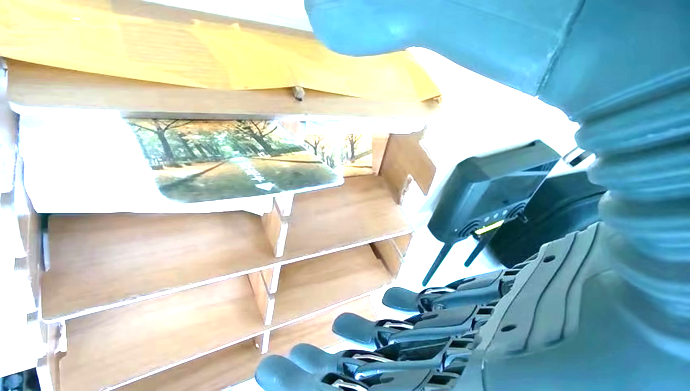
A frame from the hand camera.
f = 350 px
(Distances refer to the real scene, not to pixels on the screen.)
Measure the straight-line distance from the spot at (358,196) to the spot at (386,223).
2.6 centimeters

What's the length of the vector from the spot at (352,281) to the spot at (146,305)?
12.7 centimeters

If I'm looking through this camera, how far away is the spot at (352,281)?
24.5 centimeters

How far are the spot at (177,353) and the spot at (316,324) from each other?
9.4 centimeters

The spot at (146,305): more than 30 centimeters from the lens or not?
No

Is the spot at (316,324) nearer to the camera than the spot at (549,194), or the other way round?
The spot at (316,324)

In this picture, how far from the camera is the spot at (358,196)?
23.6 centimeters

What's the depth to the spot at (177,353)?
18.5 centimeters

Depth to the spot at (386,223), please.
22.8 centimeters

